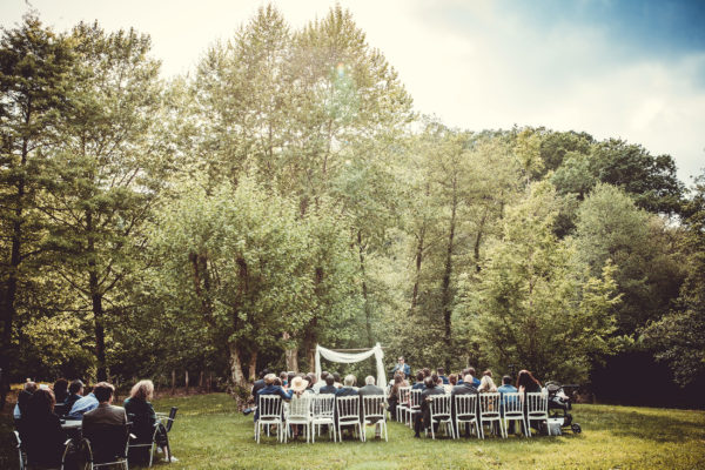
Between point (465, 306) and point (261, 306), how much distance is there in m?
14.0

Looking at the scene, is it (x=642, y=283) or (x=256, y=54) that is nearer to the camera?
(x=256, y=54)

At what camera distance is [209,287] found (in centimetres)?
1691

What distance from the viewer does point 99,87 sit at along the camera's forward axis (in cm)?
2059

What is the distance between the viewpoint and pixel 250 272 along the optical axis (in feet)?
54.4

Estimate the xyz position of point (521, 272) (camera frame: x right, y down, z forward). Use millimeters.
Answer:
(7665, 1683, 19219)

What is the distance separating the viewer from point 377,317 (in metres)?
25.5

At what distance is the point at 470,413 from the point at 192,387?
115ft

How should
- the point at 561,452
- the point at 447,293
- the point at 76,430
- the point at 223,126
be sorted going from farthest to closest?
the point at 447,293 > the point at 223,126 > the point at 561,452 > the point at 76,430

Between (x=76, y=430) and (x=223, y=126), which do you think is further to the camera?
(x=223, y=126)

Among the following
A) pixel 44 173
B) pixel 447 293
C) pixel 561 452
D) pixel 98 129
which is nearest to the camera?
pixel 561 452

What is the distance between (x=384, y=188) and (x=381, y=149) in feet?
7.79

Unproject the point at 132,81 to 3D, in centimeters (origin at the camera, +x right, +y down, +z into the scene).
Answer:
(-1099, -765, 2109)

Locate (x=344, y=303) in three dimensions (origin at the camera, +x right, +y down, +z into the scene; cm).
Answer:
(-38, 342, 2106)

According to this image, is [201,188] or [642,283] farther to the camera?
[642,283]

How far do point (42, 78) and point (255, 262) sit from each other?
11051mm

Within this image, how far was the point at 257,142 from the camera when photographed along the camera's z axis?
23.3 meters

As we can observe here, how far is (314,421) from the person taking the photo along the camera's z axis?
10305 mm

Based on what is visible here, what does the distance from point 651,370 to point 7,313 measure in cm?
3578

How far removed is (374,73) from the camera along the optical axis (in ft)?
80.0

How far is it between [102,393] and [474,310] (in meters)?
20.7

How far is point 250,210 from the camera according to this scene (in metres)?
16.4

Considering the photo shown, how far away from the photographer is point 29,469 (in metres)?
6.54
